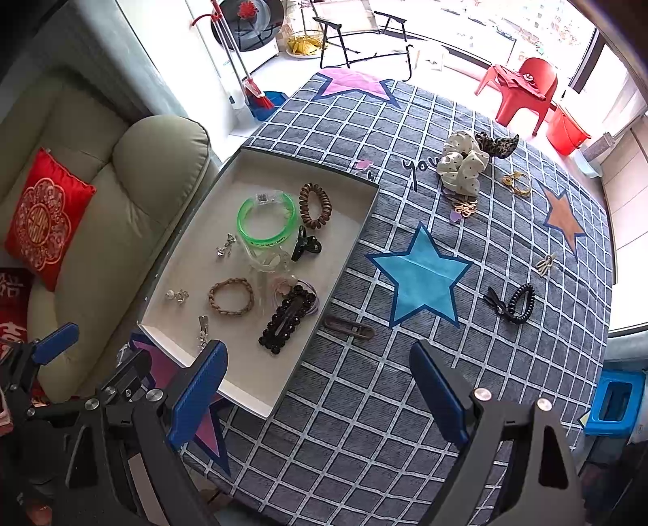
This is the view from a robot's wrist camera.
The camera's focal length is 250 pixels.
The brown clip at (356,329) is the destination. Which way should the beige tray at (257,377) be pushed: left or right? right
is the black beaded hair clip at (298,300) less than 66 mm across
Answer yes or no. yes
